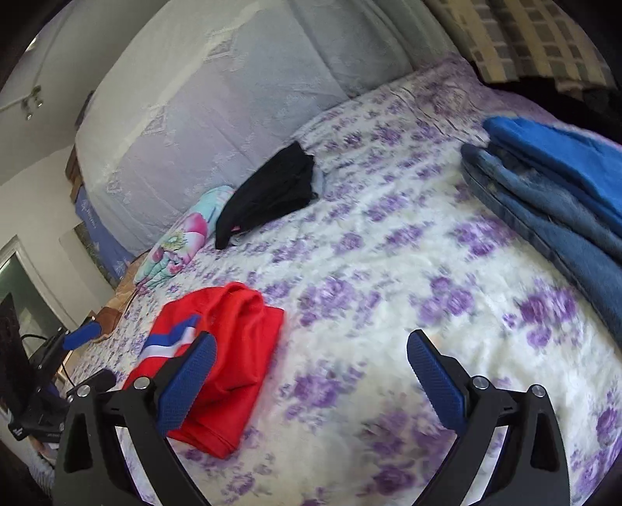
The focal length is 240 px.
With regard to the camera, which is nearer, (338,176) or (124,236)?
(338,176)

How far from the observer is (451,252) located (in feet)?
0.564

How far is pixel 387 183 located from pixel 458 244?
22.2 cm

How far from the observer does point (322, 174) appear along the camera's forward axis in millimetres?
602

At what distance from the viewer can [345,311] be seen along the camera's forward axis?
19.5cm

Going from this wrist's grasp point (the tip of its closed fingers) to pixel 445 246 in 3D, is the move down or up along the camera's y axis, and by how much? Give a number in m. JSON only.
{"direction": "up", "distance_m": 0.053}

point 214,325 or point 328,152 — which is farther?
point 328,152

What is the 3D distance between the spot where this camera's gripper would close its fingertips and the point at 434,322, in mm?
77

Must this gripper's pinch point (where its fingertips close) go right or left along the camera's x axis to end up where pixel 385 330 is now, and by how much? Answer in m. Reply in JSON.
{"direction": "right", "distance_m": 0.049}

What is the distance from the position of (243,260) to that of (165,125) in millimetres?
858

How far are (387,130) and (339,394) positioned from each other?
2.014 ft

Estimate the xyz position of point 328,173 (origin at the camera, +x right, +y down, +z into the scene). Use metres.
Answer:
(0.043, -0.247, 0.609)

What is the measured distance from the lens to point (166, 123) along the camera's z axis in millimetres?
764

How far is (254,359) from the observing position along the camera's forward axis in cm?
17.9

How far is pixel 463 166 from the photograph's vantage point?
22.6 centimetres

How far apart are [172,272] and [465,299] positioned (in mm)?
766

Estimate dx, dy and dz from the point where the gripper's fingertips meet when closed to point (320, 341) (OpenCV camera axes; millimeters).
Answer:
(5, 24, 54)

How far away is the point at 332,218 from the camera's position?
1.206 feet

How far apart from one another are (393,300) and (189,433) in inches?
7.40

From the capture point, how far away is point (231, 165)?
2.881 feet

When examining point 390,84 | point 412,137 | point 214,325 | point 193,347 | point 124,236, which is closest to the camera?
point 193,347

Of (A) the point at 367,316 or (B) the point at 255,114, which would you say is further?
(B) the point at 255,114

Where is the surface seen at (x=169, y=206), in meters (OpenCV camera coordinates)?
(-0.714, -0.293, 1.015)

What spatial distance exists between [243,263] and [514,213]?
0.407 m

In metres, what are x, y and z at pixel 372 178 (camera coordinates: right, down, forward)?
(0.110, -0.161, 0.412)

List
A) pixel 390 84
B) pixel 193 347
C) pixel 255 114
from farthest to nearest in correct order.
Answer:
pixel 255 114
pixel 390 84
pixel 193 347

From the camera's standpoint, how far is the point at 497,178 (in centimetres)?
16.0
